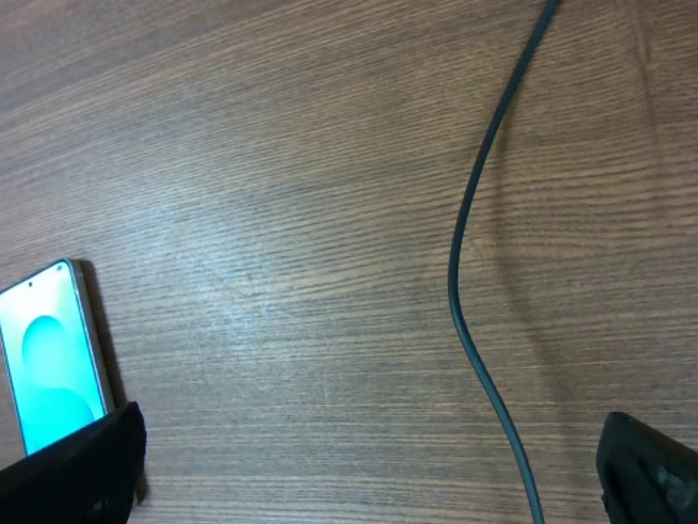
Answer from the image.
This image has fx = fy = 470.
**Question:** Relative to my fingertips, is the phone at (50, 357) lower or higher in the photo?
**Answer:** higher

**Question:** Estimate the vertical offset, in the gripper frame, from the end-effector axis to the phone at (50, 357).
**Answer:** down: 8.8 cm

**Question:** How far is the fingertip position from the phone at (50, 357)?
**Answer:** 24.9 cm

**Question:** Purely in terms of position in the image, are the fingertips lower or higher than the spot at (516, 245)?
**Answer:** lower

